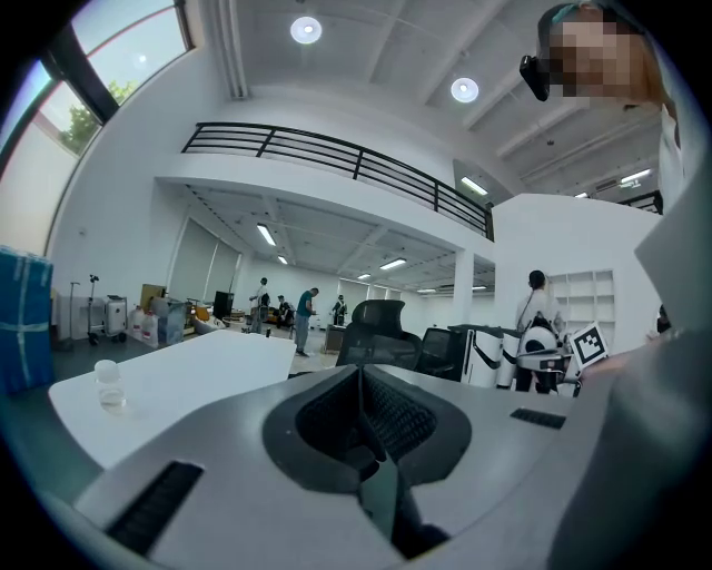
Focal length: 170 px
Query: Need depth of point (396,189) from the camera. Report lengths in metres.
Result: 2.59 meters.
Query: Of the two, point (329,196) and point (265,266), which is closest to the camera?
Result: Point (329,196).
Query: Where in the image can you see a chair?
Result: (378,332)
